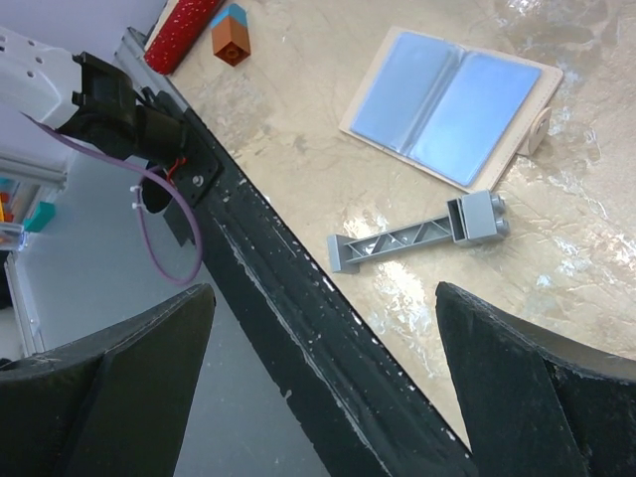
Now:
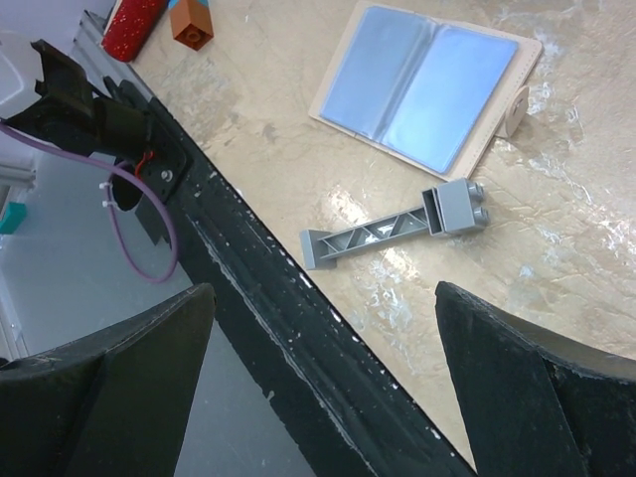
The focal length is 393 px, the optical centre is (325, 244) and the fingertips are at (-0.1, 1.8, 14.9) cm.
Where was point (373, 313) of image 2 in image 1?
[393, 317]
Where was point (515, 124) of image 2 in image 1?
[536, 143]
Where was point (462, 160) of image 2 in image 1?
[485, 174]
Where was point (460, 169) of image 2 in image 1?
[483, 183]
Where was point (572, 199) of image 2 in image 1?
[589, 213]
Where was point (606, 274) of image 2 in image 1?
[621, 285]
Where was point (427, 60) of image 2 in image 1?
[455, 82]
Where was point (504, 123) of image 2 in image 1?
[527, 142]
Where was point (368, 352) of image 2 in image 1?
[386, 354]
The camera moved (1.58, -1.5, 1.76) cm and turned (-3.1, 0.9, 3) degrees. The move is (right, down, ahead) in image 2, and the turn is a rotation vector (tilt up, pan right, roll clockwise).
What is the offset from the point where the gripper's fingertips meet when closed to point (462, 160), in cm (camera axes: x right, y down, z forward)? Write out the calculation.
Same point in image 1: (485, 174)
Lens distortion: small
Corrected for the turn = (485, 174) rotated by (3.1, -0.9, -3) degrees = (475, 144)
Shift in y = 144 − 160 = -16 px
Pixels from centre = 144 − 244 = -100 px
Depth = (focal length × move down − pixels from centre × move ahead) / shift = (393 × (-1.5) − (-100) × 1.76) / (-16) = (-589.5 − (-176)) / (-16) = -413.5 / (-16) = 25.8 cm
Right of the camera = (x − centre x) × depth / focal length = (462 − 325) × 25.8 / 393 = 9.0 cm
Down from the camera = (y − centre y) × depth / focal length = (160 − 244) × 25.8 / 393 = -5.5 cm
From the fingertips = (right, down, depth) − fingertips = (9.0, -5.5, 25.8) − (-0.1, 1.8, 14.9) = (9.1, -7.3, 10.9) cm
Between the fingers? no
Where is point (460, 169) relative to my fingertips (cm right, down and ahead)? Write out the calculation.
Same point in image 1: (483, 183)
Lens distortion: small
Corrected for the turn = (483, 183) rotated by (3.1, -0.9, -3) degrees = (474, 153)
Shift in y = 153 − 169 = -16 px
Pixels from centre = 153 − 244 = -91 px
Depth = (focal length × move down − pixels from centre × move ahead) / shift = (393 × (-1.5) − (-91) × 1.76) / (-16) = (-589.5 − (-160.16)) / (-16) = -429.34 / (-16) = 26.8 cm
Right of the camera = (x − centre x) × depth / focal length = (460 − 325) × 26.8 / 393 = 9.2 cm
Down from the camera = (y − centre y) × depth / focal length = (169 − 244) × 26.8 / 393 = -5.1 cm
From the fingertips = (right, down, depth) − fingertips = (9.2, -5.1, 26.8) − (-0.1, 1.8, 14.9) = (9.3, -6.9, 11.9) cm
Between the fingers? no
